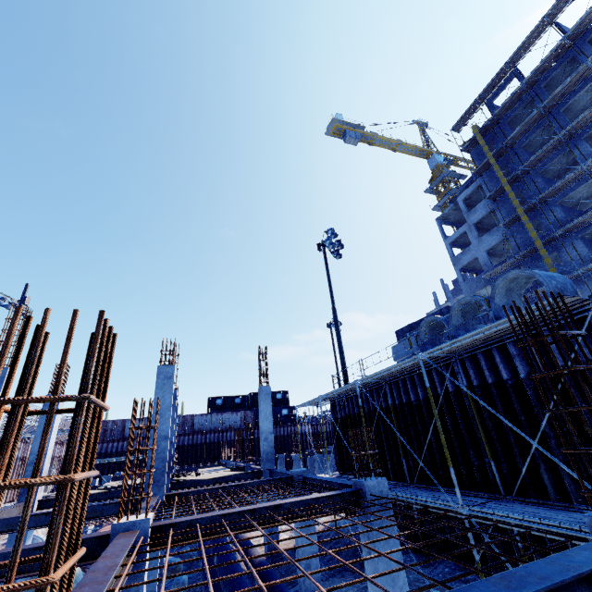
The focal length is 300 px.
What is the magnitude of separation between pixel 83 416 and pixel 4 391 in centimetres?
51

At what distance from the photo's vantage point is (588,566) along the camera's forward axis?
7.68 ft

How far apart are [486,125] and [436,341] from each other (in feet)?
114

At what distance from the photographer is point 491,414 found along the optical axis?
340 inches

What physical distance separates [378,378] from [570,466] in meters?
6.46

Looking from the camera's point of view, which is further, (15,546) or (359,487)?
(359,487)

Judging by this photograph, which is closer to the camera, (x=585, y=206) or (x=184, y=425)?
(x=585, y=206)

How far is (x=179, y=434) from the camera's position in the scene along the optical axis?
35.7 m

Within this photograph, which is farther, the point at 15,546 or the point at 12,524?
the point at 12,524

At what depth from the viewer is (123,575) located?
11.4 feet

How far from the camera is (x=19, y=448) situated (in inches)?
865

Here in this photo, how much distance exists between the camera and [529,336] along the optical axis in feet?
12.1

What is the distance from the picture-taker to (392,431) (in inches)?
501

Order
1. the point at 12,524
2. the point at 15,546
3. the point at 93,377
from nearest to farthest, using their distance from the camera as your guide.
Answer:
1. the point at 15,546
2. the point at 93,377
3. the point at 12,524

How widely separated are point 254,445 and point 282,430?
4.06 m

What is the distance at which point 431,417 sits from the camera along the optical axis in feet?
35.4

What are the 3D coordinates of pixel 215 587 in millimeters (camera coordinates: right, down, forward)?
(-2464, 8989, 9117)

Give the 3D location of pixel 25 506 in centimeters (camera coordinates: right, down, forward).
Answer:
(-132, 102, 144)

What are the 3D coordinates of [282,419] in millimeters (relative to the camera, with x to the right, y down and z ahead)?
(-1931, 17783, 42625)

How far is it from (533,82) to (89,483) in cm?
4482

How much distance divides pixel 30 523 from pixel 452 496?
12.2 metres

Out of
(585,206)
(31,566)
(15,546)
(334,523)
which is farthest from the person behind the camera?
(585,206)

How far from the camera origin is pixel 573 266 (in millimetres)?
26750
